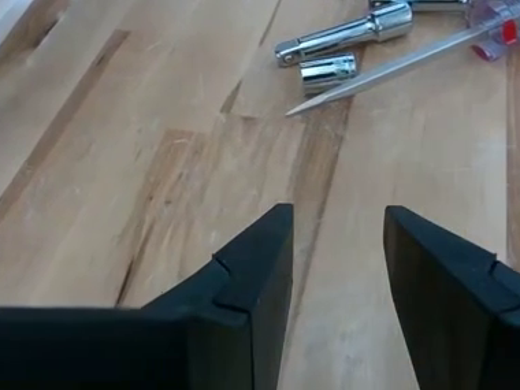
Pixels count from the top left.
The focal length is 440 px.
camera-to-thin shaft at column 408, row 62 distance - 21.7 cm
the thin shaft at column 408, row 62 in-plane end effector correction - 4.3 cm right and 2.1 cm up
